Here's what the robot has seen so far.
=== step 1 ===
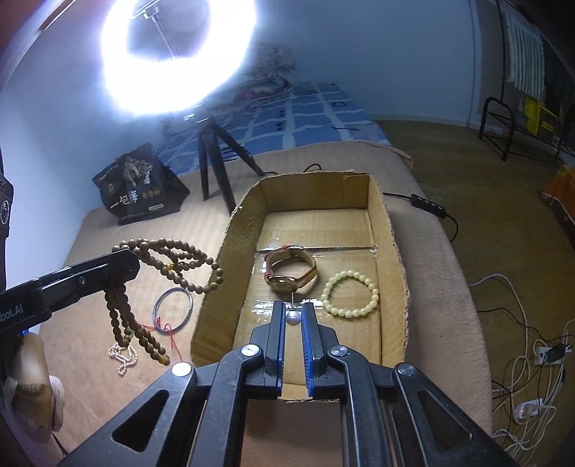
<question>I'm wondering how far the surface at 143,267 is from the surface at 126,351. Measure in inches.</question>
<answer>Approx. 6.2 in</answer>
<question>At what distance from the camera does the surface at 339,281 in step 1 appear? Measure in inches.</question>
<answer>Approx. 9.7 in</answer>
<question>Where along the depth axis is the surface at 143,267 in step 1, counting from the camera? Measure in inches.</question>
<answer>Approx. 13.3 in</answer>
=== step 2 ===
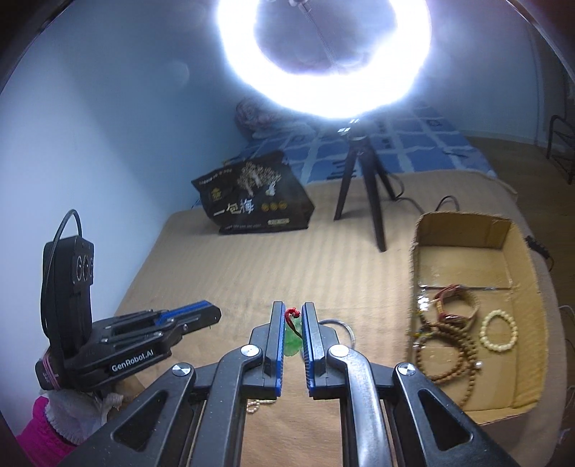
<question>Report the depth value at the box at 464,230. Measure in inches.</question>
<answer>Approx. 9.9 in</answer>
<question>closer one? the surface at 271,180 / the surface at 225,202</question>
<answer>The surface at 271,180</answer>
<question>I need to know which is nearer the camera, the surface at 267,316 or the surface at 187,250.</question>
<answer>The surface at 267,316</answer>
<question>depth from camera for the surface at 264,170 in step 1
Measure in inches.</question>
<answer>Approx. 17.5 in</answer>
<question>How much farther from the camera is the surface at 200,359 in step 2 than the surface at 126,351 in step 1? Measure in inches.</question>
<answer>2.8 in</answer>
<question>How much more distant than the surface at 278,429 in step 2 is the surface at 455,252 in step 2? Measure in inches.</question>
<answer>Approx. 2.5 in</answer>
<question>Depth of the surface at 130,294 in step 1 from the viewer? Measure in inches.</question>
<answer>Approx. 12.0 in</answer>
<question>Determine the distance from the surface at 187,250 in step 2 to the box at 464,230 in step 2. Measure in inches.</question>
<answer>Approx. 23.6 in</answer>
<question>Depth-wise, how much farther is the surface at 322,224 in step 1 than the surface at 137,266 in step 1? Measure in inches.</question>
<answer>Approx. 7.6 in</answer>
